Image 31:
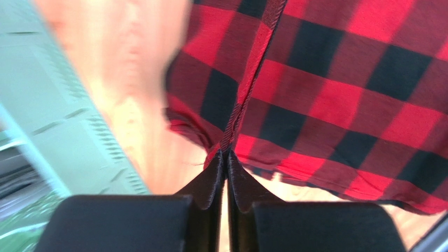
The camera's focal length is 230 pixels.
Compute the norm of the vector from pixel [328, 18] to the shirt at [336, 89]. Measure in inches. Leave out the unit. 2.5
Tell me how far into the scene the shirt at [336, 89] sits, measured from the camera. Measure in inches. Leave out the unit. 8.3
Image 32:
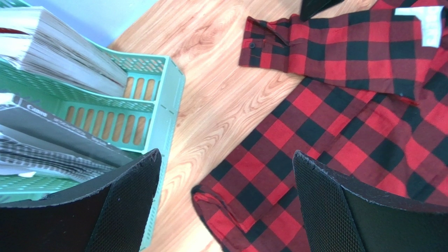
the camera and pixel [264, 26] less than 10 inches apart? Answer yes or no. No.
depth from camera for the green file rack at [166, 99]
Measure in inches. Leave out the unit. 15.3
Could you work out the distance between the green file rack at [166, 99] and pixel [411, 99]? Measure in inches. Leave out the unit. 16.5
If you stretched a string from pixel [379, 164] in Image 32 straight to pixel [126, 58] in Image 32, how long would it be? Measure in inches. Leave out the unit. 18.6
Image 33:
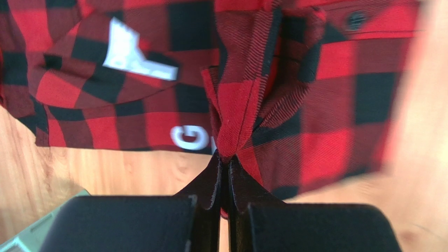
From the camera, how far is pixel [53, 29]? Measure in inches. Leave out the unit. 9.0
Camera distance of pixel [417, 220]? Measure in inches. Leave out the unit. 9.5
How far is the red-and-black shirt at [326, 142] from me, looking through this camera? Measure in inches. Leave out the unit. 8.6
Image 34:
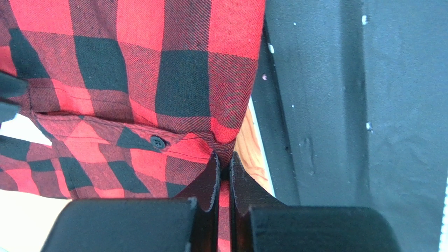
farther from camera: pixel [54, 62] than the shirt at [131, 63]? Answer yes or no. Yes.
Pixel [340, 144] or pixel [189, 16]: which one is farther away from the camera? pixel [340, 144]
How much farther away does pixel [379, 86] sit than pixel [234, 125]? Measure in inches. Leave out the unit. 1.1
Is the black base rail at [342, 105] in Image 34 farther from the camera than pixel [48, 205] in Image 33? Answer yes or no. No.
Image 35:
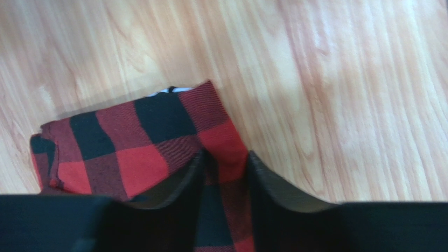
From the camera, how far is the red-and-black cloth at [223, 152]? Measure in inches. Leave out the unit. 5.5
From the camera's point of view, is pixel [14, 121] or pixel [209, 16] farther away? pixel [14, 121]
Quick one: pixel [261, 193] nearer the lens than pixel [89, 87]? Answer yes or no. Yes.
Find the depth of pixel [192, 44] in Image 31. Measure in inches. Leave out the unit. 8.4
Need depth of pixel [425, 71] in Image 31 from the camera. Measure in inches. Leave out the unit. 7.7
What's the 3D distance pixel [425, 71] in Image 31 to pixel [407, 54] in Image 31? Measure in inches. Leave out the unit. 1.0
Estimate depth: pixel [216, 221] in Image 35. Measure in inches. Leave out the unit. 5.7
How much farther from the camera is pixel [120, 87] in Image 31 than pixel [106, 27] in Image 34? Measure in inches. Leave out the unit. 3.6
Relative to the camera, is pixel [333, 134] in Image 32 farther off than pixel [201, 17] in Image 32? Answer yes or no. No.
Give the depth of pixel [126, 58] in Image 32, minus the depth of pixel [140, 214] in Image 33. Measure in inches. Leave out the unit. 14.6
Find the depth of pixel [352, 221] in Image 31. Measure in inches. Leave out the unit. 1.2
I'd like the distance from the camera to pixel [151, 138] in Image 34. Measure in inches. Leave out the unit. 6.6
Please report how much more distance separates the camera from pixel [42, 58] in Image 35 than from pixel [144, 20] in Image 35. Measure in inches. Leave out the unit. 1.8
